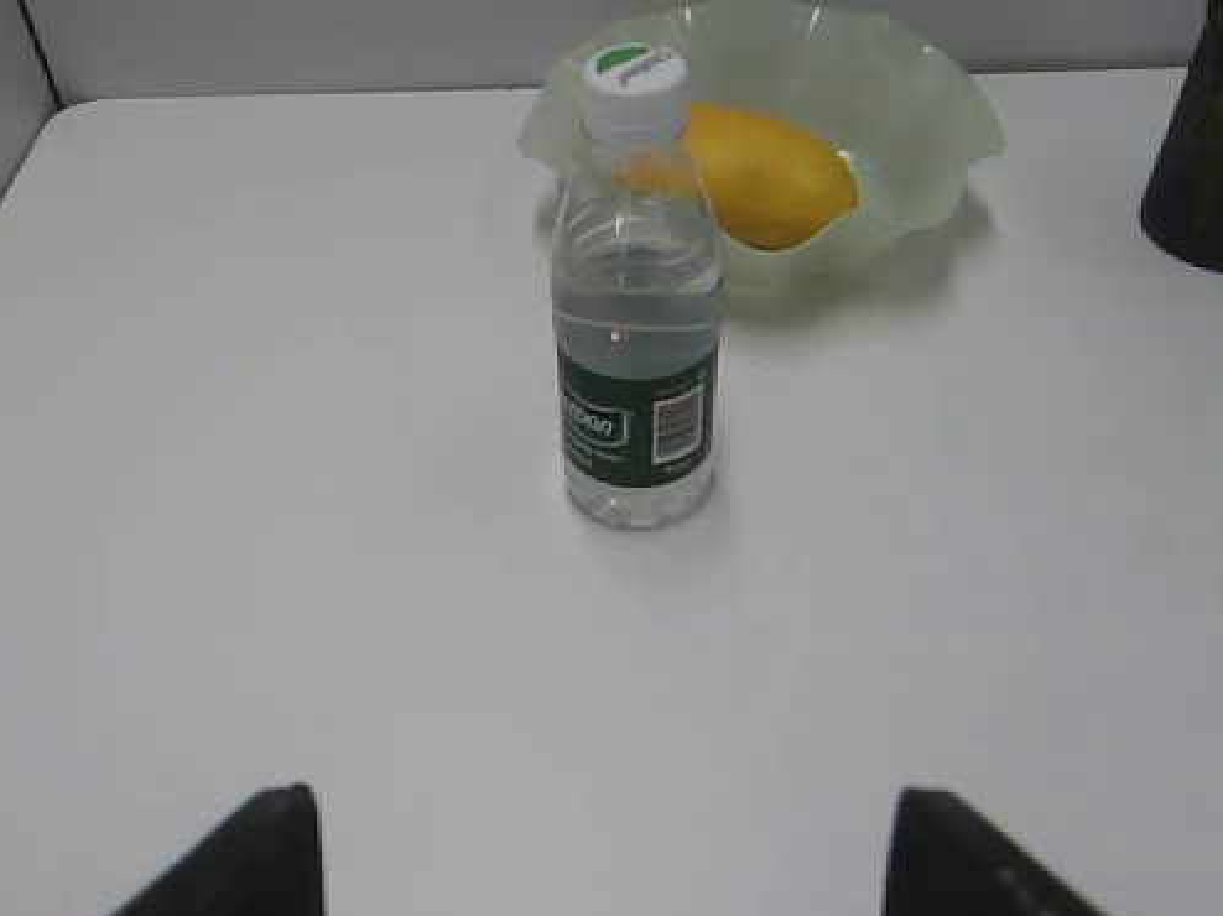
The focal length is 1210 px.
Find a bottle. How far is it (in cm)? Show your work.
Pixel: (635, 258)
Edge pixels: (553, 285), (721, 285)
Apparent span = 721 − 553 = 168 px
True span ≈ 5.5 cm
Distance from the camera = focal length × true span / apparent span = 1210 × 5.5 / 168 = 39.6 cm
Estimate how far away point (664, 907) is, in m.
0.366
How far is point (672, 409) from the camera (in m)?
0.418
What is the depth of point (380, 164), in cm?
65.3
